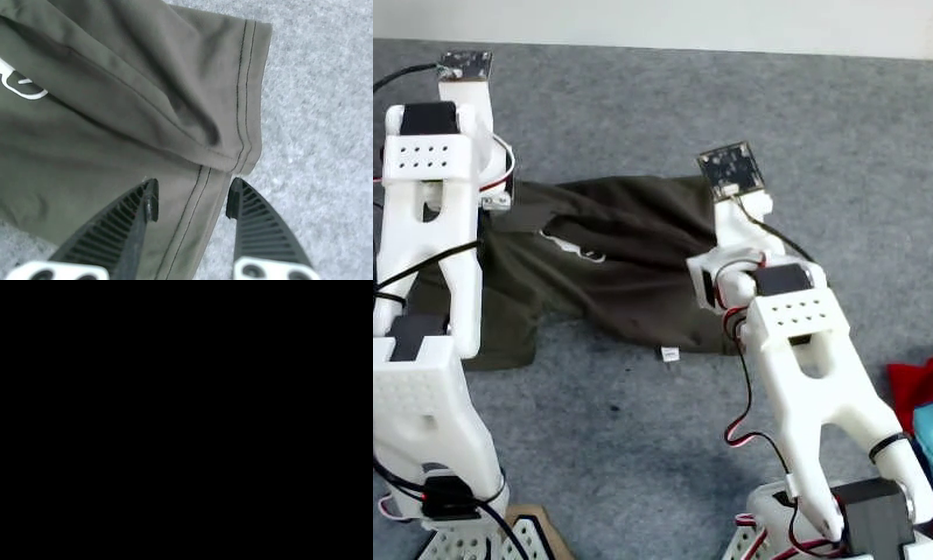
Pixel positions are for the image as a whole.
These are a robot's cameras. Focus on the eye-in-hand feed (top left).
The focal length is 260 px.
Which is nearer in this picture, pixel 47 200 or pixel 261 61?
pixel 47 200

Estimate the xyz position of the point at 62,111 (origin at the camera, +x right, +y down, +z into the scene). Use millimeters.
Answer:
(-79, -17, 175)

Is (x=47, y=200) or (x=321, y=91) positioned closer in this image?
(x=47, y=200)

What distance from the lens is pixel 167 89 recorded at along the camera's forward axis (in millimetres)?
179

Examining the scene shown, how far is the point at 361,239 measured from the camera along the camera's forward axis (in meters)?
0.18

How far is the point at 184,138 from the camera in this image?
17.0 centimetres

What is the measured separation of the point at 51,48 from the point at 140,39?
5.7cm

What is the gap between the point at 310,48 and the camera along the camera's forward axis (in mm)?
197

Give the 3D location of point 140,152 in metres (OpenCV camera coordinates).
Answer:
(-0.028, 0.010, 0.173)

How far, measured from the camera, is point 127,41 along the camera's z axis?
7.07 inches

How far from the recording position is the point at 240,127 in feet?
0.58

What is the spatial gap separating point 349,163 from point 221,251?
10.9 centimetres

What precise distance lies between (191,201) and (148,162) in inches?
1.50

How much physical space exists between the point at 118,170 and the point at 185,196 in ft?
0.15

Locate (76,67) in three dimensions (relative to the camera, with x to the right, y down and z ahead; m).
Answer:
(-0.069, -0.045, 0.173)

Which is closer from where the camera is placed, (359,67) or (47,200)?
(47,200)

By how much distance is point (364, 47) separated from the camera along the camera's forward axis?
0.20 meters

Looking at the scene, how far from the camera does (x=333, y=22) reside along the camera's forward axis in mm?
200

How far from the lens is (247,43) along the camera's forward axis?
190 mm

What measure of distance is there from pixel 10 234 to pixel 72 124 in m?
0.08

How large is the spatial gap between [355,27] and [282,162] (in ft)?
0.39
